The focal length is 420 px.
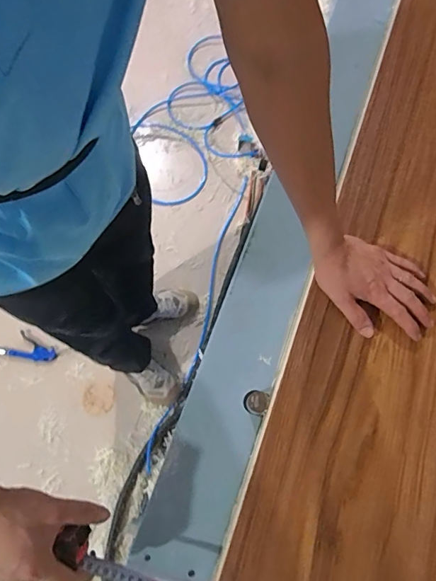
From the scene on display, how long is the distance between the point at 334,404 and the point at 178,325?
2.978 feet

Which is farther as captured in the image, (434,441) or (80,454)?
(80,454)

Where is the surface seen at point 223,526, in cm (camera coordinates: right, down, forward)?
(0.7, 30.9, 53.2)

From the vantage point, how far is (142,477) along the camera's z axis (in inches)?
46.56

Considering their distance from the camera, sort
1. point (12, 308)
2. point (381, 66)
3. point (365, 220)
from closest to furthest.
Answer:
point (365, 220) → point (381, 66) → point (12, 308)

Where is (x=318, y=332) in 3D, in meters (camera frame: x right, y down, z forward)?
(0.136, 0.057, 0.555)

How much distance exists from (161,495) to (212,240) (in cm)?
104.1

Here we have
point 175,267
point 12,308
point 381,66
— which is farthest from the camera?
point 175,267

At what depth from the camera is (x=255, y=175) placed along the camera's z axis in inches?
57.22

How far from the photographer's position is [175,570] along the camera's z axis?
20.25 inches

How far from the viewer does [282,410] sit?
52.7cm

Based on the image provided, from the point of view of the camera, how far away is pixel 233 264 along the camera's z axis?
1.451m

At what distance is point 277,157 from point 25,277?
1.211ft

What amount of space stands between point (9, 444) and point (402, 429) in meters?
1.126

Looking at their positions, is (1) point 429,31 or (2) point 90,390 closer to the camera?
(1) point 429,31

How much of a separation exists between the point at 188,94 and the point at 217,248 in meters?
0.656

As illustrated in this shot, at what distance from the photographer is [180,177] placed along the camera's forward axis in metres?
1.566

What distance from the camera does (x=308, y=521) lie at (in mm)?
483

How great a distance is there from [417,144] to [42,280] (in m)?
0.605

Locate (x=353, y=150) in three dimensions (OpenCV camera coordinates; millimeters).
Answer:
(209, -214, 646)

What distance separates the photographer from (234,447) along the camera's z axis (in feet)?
1.855

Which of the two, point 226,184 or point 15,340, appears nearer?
point 15,340

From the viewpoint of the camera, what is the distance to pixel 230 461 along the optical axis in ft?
1.831
